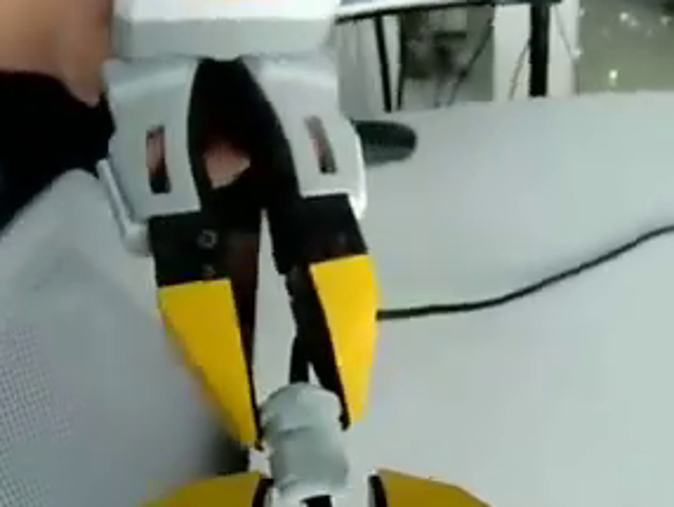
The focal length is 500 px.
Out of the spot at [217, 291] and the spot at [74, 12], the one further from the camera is the spot at [74, 12].
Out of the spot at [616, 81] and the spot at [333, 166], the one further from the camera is the spot at [616, 81].
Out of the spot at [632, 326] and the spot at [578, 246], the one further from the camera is the spot at [578, 246].
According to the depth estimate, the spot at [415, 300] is 37.5 cm from the camera.
